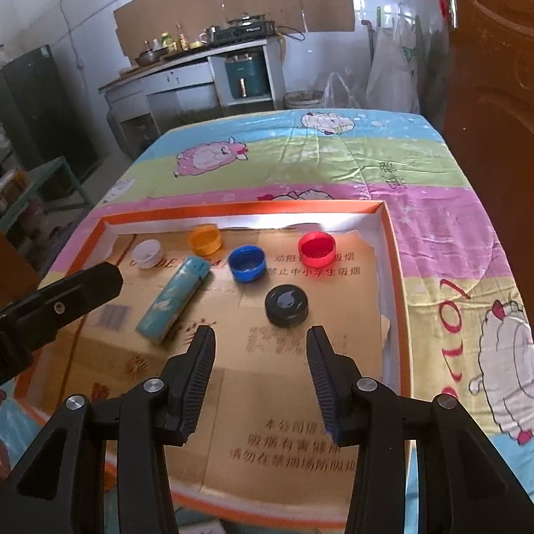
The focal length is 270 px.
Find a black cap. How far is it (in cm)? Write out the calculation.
Location: (286, 301)
Edges: (265, 308), (308, 303)
Span in the image = √((308 - 265)² + (308 - 303)²) = 43 px
Actual span ≈ 2.9 cm
Distance from the camera = focal length × actual span / span in the image = 270 × 2.9 / 43 = 18.2 cm
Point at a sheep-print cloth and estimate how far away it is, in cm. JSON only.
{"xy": [472, 349], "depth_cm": 14.5}
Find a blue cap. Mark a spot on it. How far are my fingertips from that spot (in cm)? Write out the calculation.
Where the fingertips would meet: at (265, 337), depth ≈ 12.9 cm
Blue cap: at (246, 261), depth ≈ 21.6 cm
Ahead = object depth - fingertip depth = 21.6 - 12.9 = 8.7 cm
Right of the fingertips ≈ -1.4 cm
Down from the fingertips ≈ -3.7 cm
Straight-line distance = √(ahead² + right² + down²) = √(8.7² + (-1.4)² + (-3.7)²) = 9.6 cm
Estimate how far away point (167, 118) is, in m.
1.671
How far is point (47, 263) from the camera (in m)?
1.220
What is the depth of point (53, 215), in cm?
162.3
